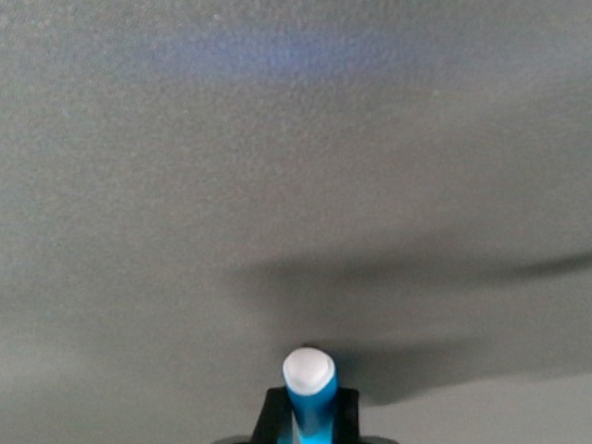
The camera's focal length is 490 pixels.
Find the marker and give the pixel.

(x=309, y=433)

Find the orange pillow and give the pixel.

not in view

